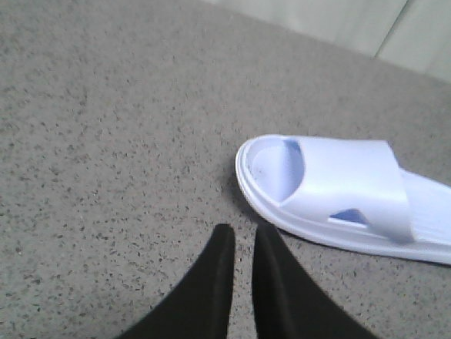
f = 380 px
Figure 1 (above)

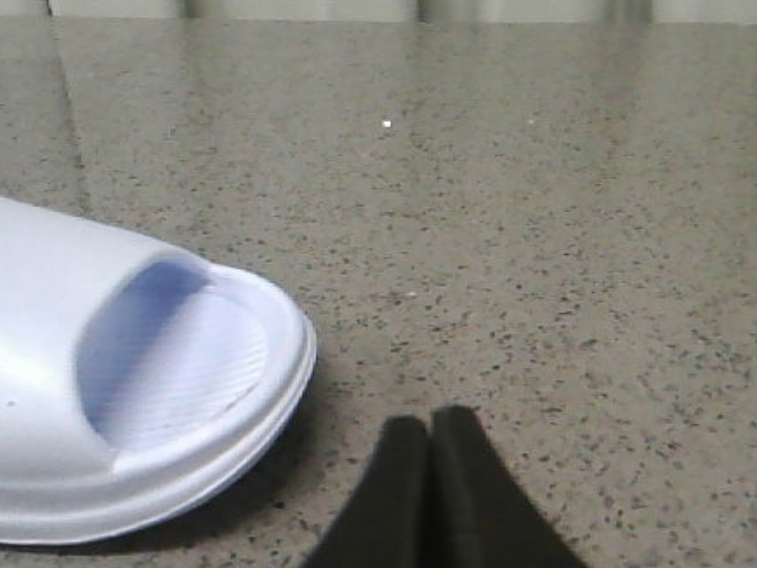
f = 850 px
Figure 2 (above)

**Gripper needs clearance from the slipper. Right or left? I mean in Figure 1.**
left

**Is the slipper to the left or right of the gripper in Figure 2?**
left

